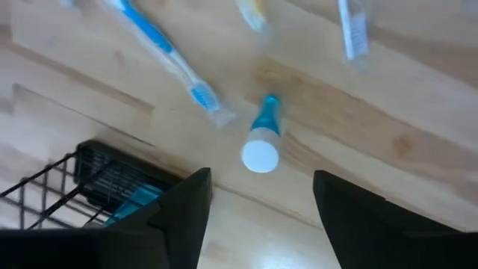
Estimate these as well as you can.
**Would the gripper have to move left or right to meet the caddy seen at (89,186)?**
left

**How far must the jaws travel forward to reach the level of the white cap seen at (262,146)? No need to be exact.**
3 cm

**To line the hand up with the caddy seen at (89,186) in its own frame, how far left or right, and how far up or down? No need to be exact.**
19 cm to the left and 9 cm down

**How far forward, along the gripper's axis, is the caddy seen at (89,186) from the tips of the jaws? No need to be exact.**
14 cm

